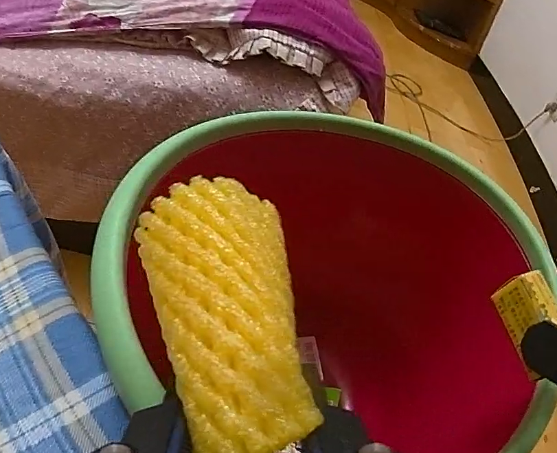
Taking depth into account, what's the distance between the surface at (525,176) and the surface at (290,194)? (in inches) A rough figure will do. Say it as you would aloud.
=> Fifty-eight inches.
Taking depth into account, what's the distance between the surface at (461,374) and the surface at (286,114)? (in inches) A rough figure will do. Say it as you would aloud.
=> Eight inches.
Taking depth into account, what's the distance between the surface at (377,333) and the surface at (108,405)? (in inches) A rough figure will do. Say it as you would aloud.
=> Ten inches.
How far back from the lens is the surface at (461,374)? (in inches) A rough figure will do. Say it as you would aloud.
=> Ten inches.
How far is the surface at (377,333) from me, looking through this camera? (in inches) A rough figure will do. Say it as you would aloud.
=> Fourteen inches.
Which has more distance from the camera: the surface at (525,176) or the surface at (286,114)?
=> The surface at (525,176).
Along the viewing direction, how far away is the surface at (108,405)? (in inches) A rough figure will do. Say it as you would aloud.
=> Six inches.
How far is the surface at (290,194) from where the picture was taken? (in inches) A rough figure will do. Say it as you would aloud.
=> Eleven inches.
